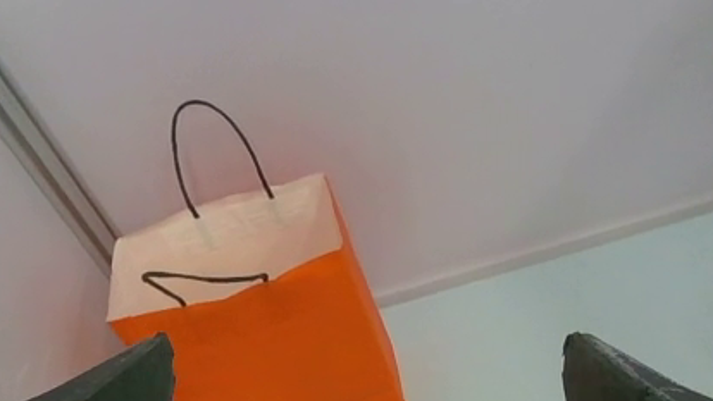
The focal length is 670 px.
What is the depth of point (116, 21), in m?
0.599
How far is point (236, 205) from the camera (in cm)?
64.6
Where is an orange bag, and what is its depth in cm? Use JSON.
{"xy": [250, 279], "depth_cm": 54.1}
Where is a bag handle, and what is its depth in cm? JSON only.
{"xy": [197, 102], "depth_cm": 66.0}
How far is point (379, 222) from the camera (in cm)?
79.1
